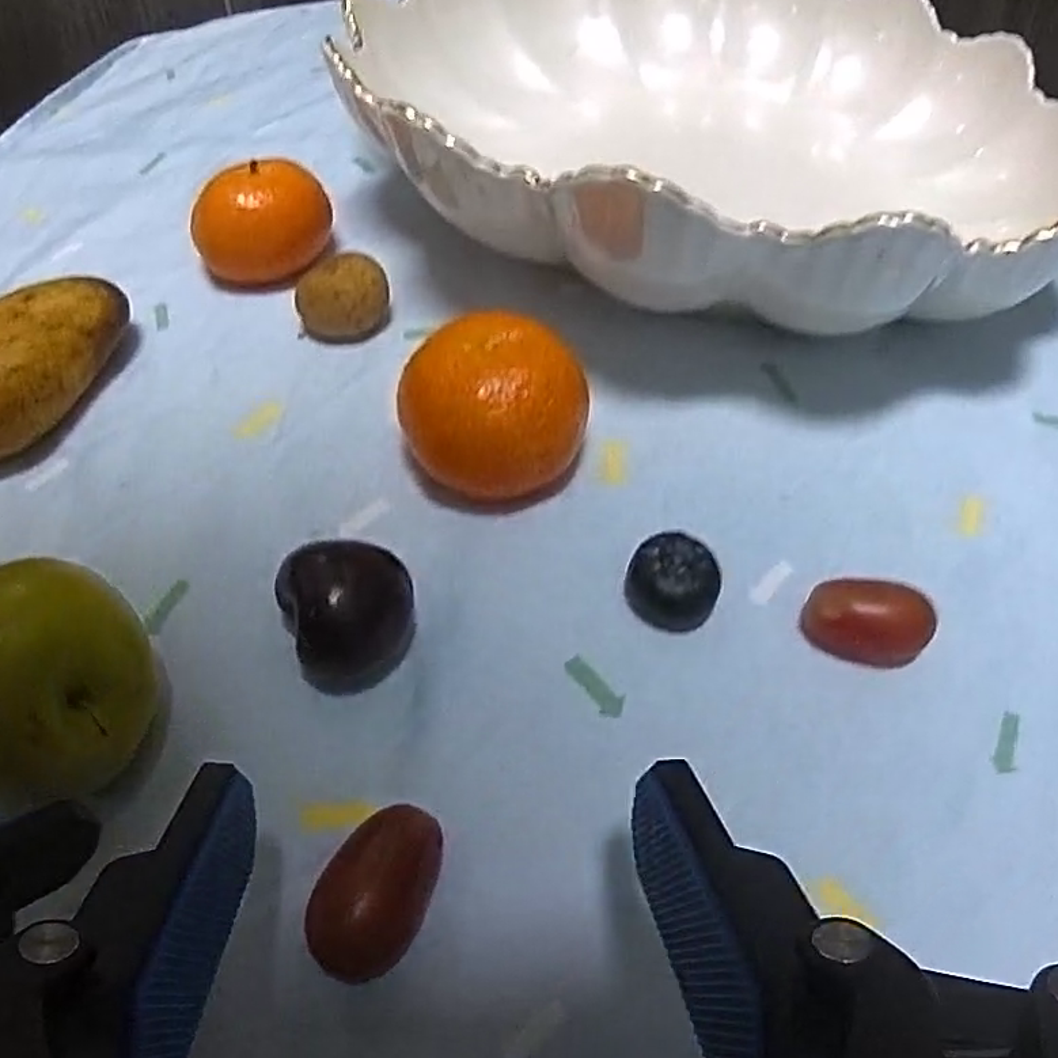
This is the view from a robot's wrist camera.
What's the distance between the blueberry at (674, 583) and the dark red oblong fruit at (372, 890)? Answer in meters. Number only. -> 0.087
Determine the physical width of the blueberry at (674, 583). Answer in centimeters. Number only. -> 2.0
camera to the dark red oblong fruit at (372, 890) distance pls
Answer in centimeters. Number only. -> 13.3
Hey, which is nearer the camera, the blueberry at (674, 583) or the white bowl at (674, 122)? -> blueberry
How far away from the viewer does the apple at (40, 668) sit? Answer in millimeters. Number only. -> 133
